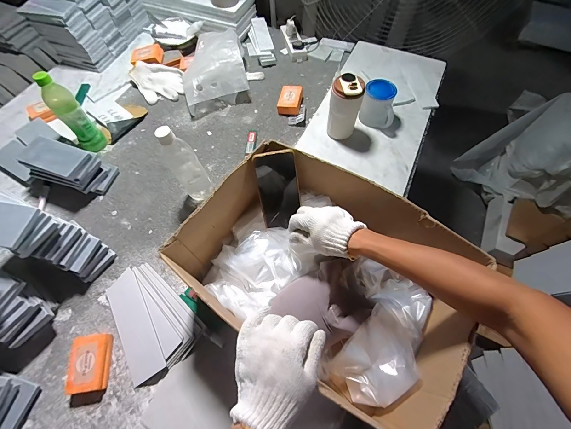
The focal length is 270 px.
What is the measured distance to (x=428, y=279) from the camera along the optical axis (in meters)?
0.35

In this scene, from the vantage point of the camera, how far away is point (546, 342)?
252 mm

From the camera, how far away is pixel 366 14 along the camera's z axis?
39.27 inches

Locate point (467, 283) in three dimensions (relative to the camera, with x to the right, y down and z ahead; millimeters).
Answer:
(208, 79, 313)

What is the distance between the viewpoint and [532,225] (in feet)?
3.81

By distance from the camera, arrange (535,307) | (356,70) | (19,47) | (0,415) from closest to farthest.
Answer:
(535,307), (0,415), (356,70), (19,47)

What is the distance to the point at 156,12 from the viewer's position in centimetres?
99.6

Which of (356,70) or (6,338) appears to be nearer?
(6,338)

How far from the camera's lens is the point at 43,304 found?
52.6 cm

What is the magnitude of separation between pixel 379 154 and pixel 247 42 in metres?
0.68

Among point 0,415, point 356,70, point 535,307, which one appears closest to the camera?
point 535,307

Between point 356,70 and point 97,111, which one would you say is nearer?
point 97,111

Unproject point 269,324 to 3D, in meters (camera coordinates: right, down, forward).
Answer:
(-0.020, 0.138, 0.342)

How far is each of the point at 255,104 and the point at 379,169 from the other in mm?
423

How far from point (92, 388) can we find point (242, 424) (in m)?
0.38

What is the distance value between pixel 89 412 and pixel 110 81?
3.014 feet

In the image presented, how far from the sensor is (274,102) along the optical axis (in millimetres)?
837

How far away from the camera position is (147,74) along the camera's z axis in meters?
0.88

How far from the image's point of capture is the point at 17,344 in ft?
1.67

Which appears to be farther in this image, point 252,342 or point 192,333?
point 192,333

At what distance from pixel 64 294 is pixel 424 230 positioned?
746 mm

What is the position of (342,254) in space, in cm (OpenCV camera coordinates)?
(8.8, 6.2, 42.5)

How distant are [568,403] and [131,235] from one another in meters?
0.75
